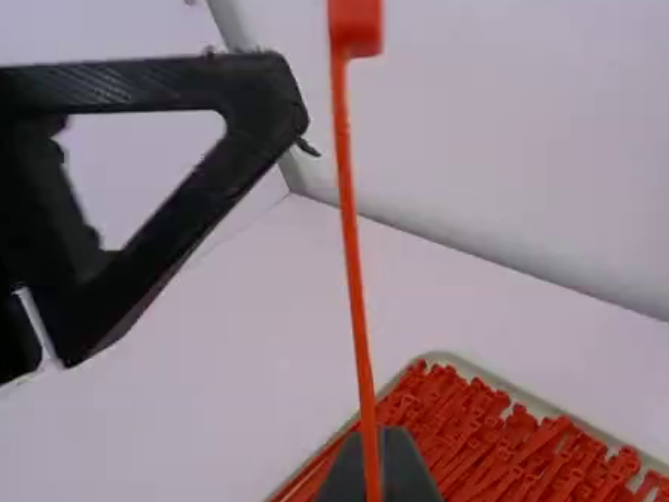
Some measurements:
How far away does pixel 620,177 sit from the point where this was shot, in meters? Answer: About 0.479 meters.
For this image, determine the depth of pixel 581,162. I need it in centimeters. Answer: Roughly 50.3 centimeters.
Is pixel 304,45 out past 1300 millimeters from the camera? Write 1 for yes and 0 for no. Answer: 0
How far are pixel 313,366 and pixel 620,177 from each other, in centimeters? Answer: 33.2 centimeters
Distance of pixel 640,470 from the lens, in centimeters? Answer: Its depth is about 39.5 centimeters.
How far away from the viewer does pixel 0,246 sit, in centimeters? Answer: Its depth is about 13.5 centimeters.
